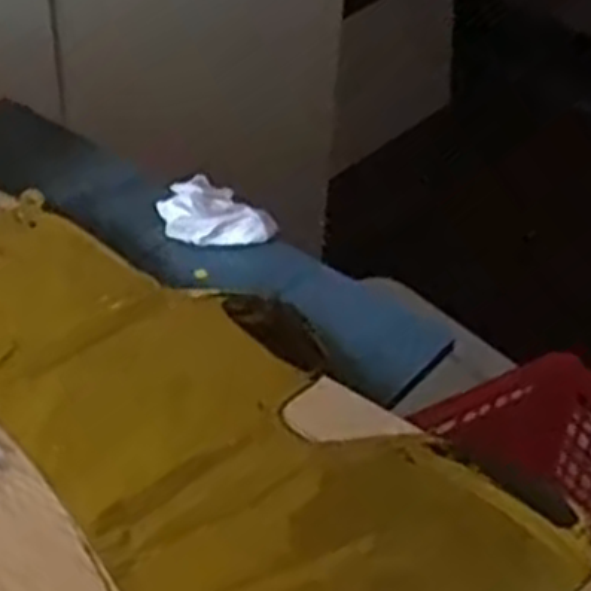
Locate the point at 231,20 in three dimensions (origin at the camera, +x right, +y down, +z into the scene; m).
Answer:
(-0.089, -0.381, 1.591)

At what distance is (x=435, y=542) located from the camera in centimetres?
51.9

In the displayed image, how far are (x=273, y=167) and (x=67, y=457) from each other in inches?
46.06

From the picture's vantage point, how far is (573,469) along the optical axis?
1.02 meters

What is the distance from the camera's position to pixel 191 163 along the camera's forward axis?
1.72 metres

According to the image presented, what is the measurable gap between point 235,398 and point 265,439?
0.04 metres

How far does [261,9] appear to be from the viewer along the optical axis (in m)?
1.58

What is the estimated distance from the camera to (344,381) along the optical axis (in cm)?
64.4

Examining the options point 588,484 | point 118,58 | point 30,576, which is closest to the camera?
point 30,576

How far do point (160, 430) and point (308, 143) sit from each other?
111.7 cm

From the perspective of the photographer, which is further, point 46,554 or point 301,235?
point 301,235

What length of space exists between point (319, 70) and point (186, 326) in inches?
39.94

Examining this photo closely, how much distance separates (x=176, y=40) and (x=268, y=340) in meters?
1.05

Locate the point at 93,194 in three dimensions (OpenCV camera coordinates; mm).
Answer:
(-134, -67, 745)

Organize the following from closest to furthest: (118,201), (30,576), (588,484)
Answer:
(30,576)
(118,201)
(588,484)

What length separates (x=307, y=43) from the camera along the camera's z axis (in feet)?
5.22

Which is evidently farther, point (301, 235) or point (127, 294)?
point (301, 235)

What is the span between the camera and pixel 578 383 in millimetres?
1000

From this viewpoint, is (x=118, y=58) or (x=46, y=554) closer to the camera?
(x=46, y=554)

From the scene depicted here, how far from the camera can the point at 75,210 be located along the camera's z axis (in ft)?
2.42

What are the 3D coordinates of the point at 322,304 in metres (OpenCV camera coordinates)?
(0.017, 0.006, 0.731)

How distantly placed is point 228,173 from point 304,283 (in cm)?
100.8

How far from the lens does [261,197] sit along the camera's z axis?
1727 millimetres
